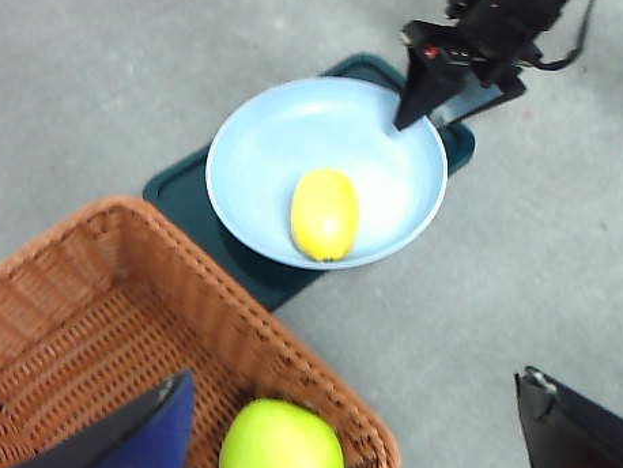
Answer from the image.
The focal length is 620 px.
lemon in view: yes
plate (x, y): <267, 157>
